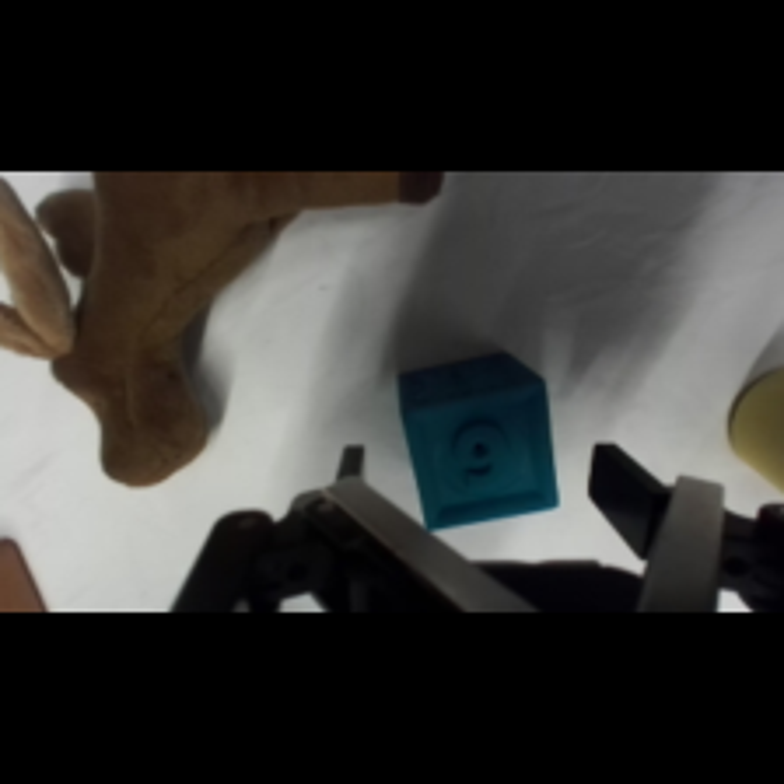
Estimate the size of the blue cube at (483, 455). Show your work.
True size ~ 7.0 cm
Edge pixels: (466, 361), (495, 516)
Size in pixels = sqrt((495 - 466)**2 + (516 - 361)**2) = 158 px
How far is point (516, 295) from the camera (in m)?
0.200
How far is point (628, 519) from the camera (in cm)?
12.5
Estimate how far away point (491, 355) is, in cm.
20.7
